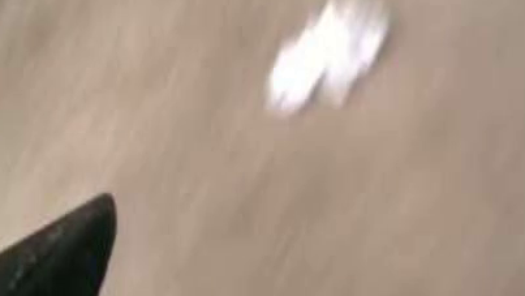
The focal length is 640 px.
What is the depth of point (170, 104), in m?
0.695
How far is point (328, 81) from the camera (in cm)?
61.6
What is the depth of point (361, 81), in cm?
60.1
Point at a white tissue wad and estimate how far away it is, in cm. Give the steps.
Pixel: (328, 50)
Opposite edges: (298, 33), (356, 80)
Apparent size = √((356 - 298)² + (80 - 33)²) = 75 px
Actual size ≈ 7.3 cm
Depth = focal length × actual size / apparent size = 640 × 7.3 / 75 = 62.3 cm
